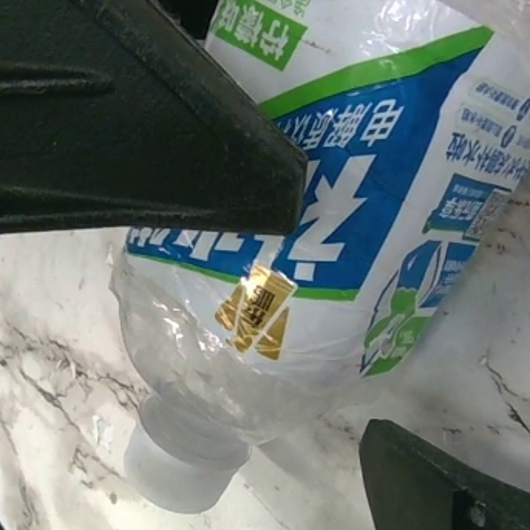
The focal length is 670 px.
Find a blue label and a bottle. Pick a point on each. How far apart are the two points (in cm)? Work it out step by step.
Blue label: pixel (366, 129), depth ≈ 11.2 cm
Bottle: pixel (416, 98), depth ≈ 10.8 cm
Difference in the image plane ≈ 0.8 cm
Depth difference = 11.2 − 10.8 = 0.4 cm
Distance = √(difference in the image plane² + depth difference²) = √(0.8² + 0.4²) = 0.9 cm
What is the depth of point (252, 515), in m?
0.215
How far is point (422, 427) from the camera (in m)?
0.174
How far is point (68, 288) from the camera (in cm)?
27.2
